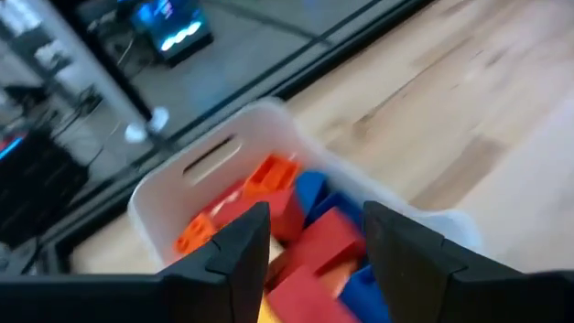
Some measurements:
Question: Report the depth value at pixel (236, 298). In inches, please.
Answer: 2.5 inches.

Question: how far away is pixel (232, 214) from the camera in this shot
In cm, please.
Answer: 21.8 centimeters.

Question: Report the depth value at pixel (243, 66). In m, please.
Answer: 2.130 meters.

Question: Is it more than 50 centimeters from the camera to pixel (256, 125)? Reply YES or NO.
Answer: NO.

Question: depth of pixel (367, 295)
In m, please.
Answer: 0.153 meters.

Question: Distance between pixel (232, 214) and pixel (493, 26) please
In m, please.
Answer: 0.402 meters.

